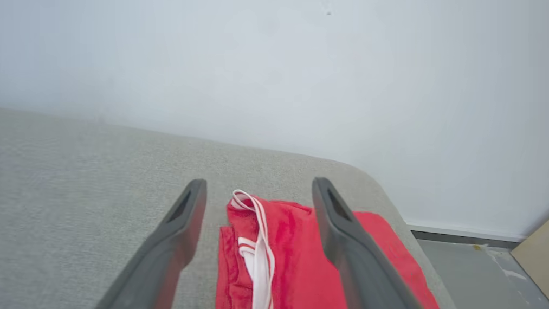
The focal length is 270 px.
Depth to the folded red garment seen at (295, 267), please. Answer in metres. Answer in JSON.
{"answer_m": 0.227}

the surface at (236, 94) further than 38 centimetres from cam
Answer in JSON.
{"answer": true}

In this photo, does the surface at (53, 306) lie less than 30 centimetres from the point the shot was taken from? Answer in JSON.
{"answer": true}

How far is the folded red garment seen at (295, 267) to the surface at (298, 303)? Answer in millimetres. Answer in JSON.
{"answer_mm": 32}

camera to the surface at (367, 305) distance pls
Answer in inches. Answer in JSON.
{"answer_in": 2.4}

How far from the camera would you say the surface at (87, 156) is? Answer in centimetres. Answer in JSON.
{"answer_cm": 30.6}

